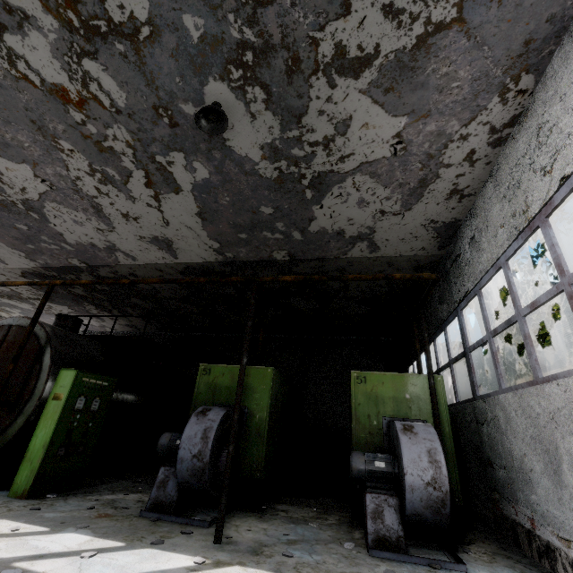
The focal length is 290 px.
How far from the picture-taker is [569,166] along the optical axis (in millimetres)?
3977

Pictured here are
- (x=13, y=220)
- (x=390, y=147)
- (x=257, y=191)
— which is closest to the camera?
(x=390, y=147)

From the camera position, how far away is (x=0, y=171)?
7.32 meters

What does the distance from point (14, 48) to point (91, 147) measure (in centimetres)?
186

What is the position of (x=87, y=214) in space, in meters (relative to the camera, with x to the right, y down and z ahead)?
(-6.01, -2.17, 8.64)

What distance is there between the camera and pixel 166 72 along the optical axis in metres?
4.89

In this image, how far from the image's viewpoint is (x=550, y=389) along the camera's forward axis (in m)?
4.41

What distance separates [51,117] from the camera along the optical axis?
230 inches

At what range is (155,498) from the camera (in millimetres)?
5434

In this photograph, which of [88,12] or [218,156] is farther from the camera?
[218,156]

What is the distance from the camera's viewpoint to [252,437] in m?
6.64

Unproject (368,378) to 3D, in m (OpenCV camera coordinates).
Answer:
(1.93, 2.16, 6.74)

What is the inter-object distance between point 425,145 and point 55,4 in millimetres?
6479

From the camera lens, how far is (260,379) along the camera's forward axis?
7.20 m

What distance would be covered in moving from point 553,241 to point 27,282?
447 inches

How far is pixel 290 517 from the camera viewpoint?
593cm

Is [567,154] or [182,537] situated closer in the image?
[567,154]

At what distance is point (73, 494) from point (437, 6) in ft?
35.4

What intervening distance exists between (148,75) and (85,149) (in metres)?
2.71

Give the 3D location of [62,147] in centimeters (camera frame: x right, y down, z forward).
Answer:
(-508, -315, 649)

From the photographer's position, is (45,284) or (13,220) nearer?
(45,284)

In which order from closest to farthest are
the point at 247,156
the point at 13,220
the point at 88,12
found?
1. the point at 88,12
2. the point at 247,156
3. the point at 13,220

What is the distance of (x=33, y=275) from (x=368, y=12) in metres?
15.9
